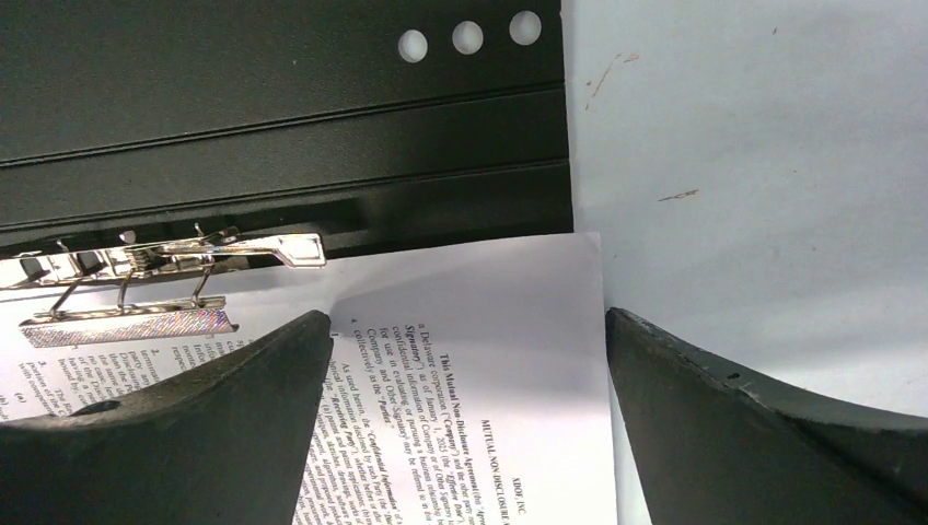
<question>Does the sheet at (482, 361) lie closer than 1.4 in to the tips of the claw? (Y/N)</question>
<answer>Y.</answer>
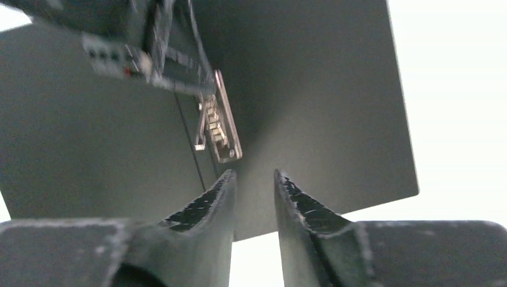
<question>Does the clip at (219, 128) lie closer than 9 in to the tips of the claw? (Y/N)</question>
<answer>Y.</answer>
